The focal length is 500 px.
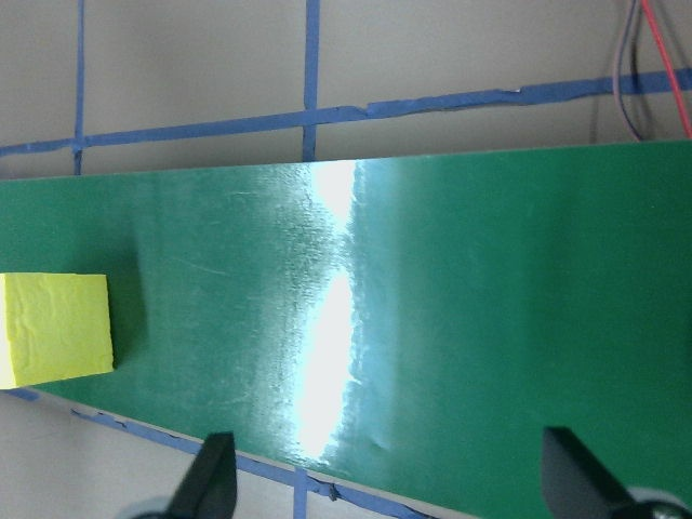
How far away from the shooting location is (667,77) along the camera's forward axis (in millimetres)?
232

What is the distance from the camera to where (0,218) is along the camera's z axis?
0.379 m

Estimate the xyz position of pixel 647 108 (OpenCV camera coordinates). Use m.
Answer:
(0.141, -0.071, 0.236)

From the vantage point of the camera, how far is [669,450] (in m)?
0.179

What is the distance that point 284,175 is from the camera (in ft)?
0.837

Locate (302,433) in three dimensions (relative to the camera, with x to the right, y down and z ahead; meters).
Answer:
(-0.024, 0.087, 0.251)

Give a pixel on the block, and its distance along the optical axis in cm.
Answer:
[55, 343], 29.3 cm

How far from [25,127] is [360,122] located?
0.368 meters

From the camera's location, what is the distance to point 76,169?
445 mm

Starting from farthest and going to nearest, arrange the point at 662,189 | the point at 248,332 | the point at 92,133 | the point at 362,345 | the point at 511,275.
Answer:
the point at 92,133
the point at 248,332
the point at 362,345
the point at 511,275
the point at 662,189

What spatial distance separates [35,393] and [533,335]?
482 mm

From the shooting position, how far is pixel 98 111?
42.8 cm

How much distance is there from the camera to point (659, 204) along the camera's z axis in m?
0.178

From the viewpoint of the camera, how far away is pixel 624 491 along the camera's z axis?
0.364 feet

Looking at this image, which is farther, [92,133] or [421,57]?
[92,133]

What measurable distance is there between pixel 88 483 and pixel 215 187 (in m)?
0.333

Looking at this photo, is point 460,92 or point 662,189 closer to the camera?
point 662,189
